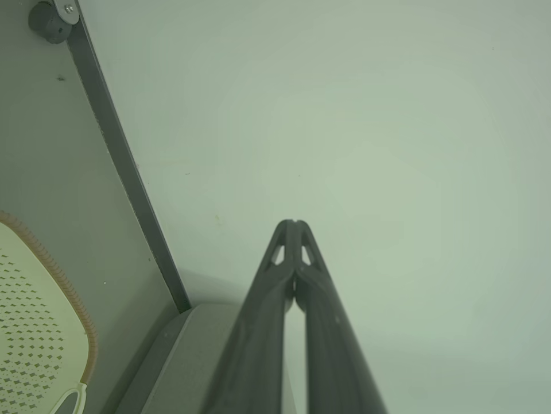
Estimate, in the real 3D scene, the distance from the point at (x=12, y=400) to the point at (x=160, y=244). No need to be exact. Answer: 42 cm
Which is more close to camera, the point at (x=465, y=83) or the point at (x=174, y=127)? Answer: the point at (x=465, y=83)
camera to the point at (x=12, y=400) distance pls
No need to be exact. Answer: 37 cm
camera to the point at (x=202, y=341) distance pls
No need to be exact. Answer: 70 cm
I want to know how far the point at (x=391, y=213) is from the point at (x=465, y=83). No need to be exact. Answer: 29 cm
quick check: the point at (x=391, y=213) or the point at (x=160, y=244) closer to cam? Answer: the point at (x=391, y=213)
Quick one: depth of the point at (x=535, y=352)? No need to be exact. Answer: 73 cm
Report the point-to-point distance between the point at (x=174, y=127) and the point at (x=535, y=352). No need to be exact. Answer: 116 cm
